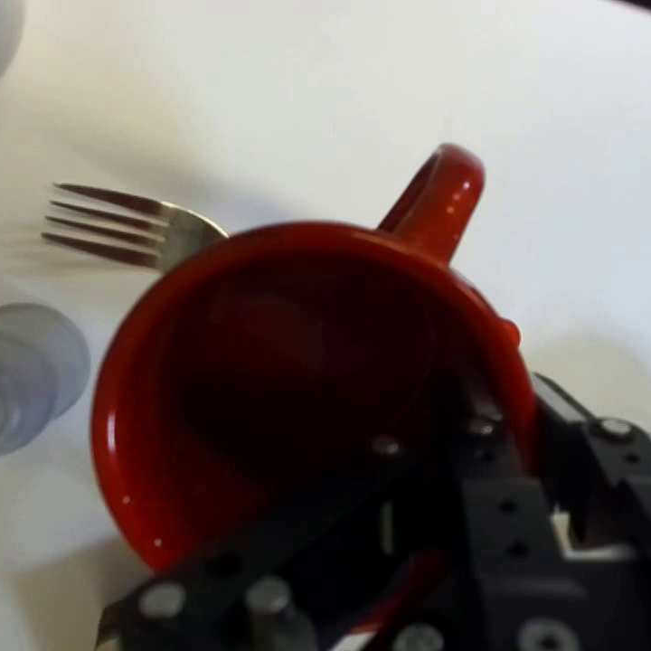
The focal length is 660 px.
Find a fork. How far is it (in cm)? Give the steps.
Location: (154, 240)
Opposite edges: (127, 263), (143, 197)
Apparent size = √((143 - 127)² + (263 - 197)²) = 68 px
Actual size ≈ 2.6 cm
Depth = focal length × actual size / apparent size = 660 × 2.6 / 68 = 25.2 cm
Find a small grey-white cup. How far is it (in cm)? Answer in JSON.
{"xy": [5, 373], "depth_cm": 18.7}
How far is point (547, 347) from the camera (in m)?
0.31
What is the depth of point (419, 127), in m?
0.28
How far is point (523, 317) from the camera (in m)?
0.30
